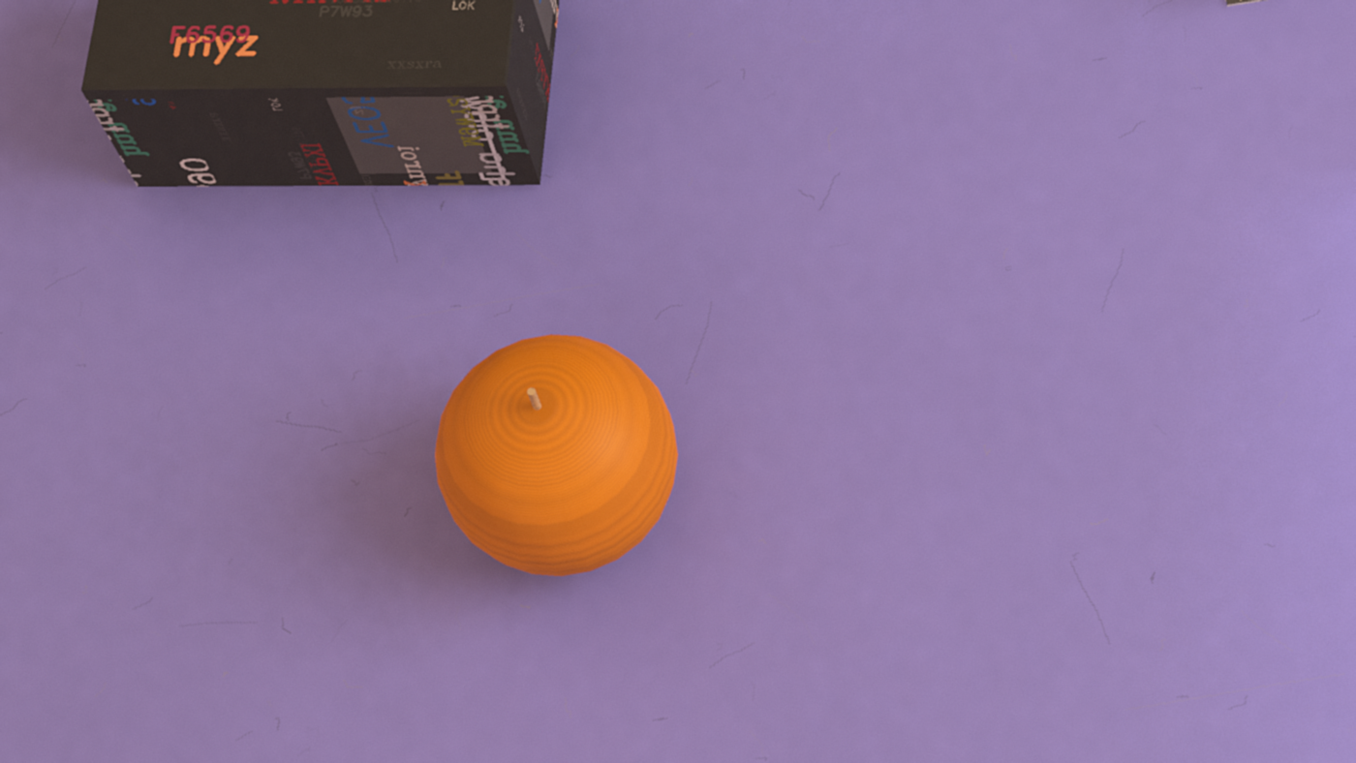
For this image, determine the depth of the point at (587, 512). Use millimetres.
866 mm
distance camera the point at (541, 470)
Use millimetres.
862 mm
Depth to the point at (176, 2), please. Use millimetres.
957 mm
How far back from the lens is the point at (1261, 8)? Use millimetres.
977 mm
Can you estimate how far the point at (176, 2) is from the point at (259, 132)? Use millimetres.
50 mm
How distant is the point at (541, 470) from the point at (37, 258)? Use millimetres.
235 mm
How far off is the point at (37, 258) from whoever took this picture? Use millimetres.
996 mm
